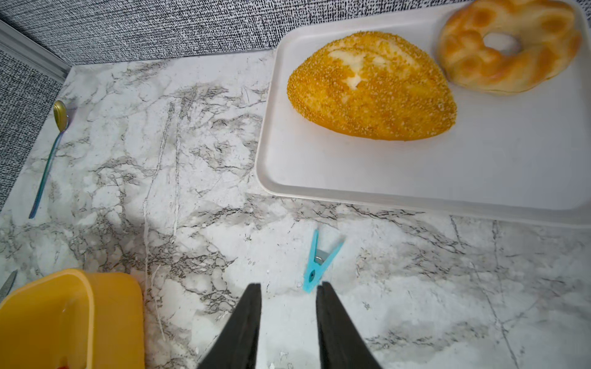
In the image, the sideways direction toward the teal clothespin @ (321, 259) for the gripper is right.
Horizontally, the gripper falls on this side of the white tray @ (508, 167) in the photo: left
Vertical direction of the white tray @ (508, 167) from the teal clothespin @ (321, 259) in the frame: up
